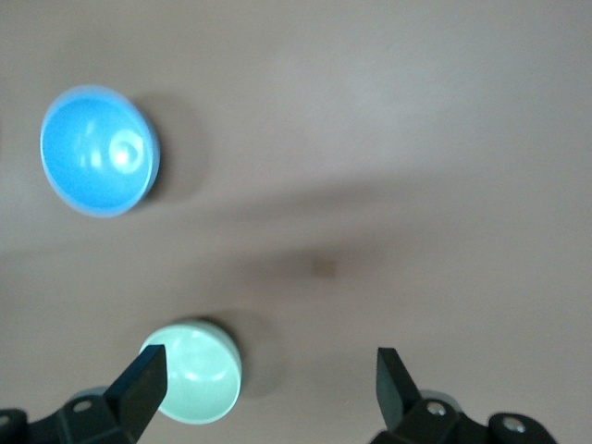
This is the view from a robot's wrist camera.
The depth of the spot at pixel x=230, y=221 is 44.6 centimeters.
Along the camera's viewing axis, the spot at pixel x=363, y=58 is 38.7 centimeters out.
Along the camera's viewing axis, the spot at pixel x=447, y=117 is 38.8 centimeters out.
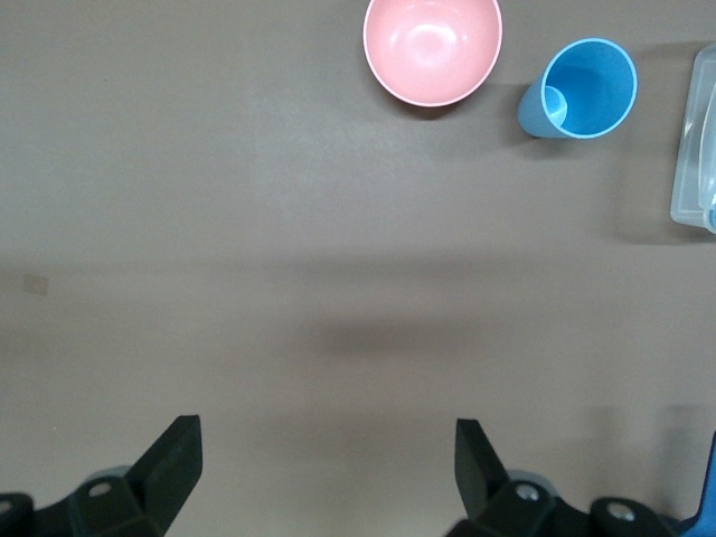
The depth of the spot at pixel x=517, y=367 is 53.4 centimeters.
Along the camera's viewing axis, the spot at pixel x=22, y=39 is 48.2 centimeters out.
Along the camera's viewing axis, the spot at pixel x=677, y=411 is 53.9 centimeters out.
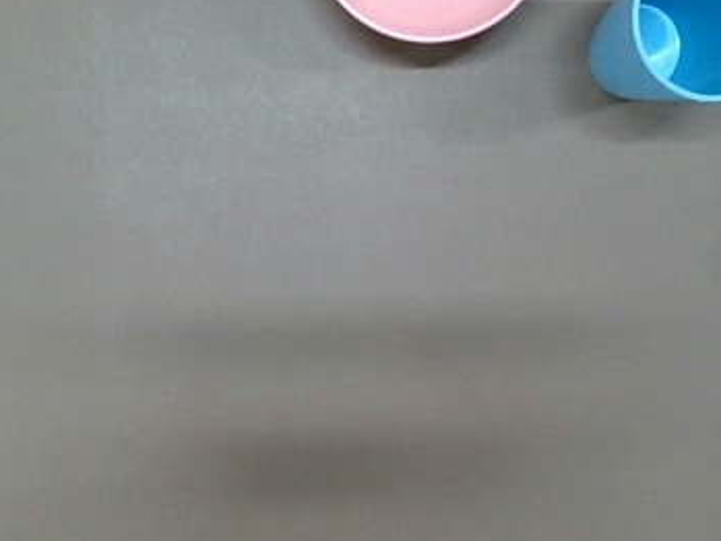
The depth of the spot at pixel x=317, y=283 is 51.2 centimeters.
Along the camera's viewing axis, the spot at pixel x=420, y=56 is 50.6 centimeters out.
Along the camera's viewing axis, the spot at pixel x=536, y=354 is 52.4 centimeters out.
